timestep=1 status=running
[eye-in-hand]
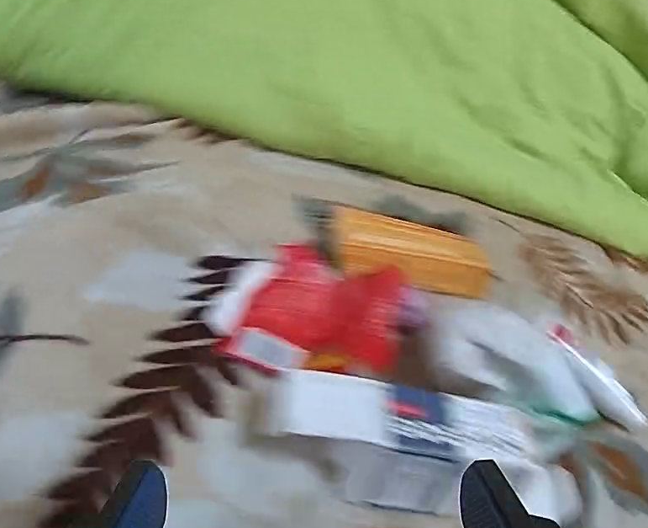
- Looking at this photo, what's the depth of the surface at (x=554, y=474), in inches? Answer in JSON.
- {"estimate_in": 8.9}
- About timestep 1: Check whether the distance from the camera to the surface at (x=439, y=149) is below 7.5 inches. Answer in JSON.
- {"estimate": false}
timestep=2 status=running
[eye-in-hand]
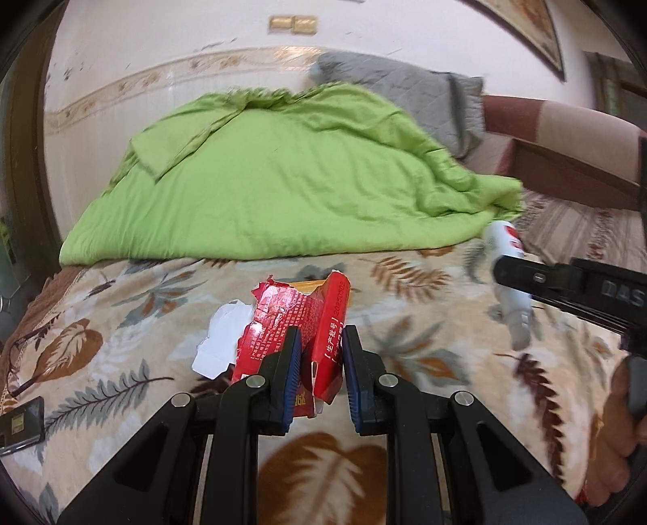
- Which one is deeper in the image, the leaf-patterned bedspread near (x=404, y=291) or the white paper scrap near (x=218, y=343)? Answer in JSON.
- {"estimate": "leaf-patterned bedspread"}
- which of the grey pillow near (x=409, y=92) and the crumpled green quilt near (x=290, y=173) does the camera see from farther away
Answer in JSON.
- {"estimate": "grey pillow"}
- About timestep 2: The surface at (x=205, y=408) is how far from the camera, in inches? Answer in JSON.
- {"estimate_in": 2.5}
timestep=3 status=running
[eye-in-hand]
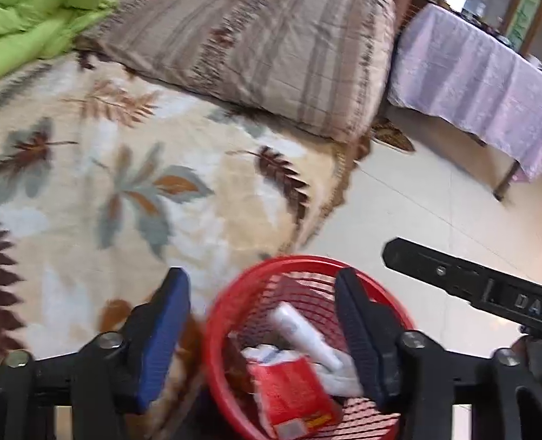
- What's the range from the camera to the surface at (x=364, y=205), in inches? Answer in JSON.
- {"estimate_in": 46.8}
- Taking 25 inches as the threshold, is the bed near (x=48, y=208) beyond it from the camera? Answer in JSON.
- {"estimate": false}
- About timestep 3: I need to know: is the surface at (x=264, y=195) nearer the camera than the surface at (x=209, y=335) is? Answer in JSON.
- {"estimate": false}
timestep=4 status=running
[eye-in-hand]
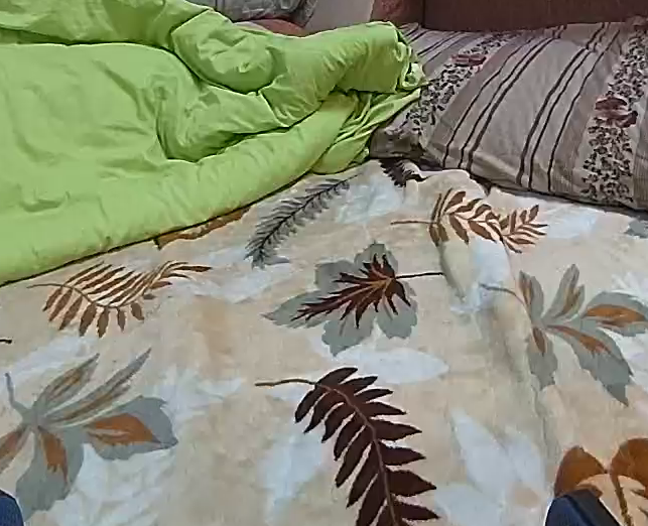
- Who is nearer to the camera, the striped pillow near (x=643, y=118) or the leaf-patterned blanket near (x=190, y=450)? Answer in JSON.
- {"estimate": "leaf-patterned blanket"}
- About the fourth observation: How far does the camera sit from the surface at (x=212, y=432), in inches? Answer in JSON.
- {"estimate_in": 13.4}
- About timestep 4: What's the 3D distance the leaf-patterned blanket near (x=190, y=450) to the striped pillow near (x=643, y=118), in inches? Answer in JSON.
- {"estimate_in": 22.0}
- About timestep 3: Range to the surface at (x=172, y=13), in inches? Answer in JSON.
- {"estimate_in": 21.0}
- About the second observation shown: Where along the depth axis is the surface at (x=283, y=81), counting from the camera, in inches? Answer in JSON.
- {"estimate_in": 25.9}
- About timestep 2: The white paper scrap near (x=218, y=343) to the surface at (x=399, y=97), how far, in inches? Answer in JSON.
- {"estimate_in": 33.8}
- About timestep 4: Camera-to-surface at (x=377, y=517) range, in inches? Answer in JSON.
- {"estimate_in": 10.7}
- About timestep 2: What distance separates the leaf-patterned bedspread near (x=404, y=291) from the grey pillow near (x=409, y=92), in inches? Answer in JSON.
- {"estimate_in": 27.9}
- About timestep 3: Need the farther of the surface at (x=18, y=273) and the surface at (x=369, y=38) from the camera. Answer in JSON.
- {"estimate": "surface at (x=369, y=38)"}
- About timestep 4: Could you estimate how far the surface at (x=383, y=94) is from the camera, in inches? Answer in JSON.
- {"estimate_in": 31.4}
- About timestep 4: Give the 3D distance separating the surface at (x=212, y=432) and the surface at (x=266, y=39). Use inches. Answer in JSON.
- {"estimate_in": 22.7}
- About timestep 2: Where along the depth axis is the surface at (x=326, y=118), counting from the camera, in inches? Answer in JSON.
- {"estimate_in": 24.6}
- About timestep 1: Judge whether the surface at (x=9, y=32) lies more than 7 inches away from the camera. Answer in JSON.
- {"estimate": true}
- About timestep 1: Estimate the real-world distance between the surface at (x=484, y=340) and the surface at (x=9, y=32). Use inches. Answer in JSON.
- {"estimate_in": 17.8}
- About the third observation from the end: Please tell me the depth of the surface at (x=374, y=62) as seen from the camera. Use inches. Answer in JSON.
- {"estimate_in": 23.5}
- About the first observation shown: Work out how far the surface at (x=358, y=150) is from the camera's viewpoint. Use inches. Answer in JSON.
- {"estimate_in": 17.6}
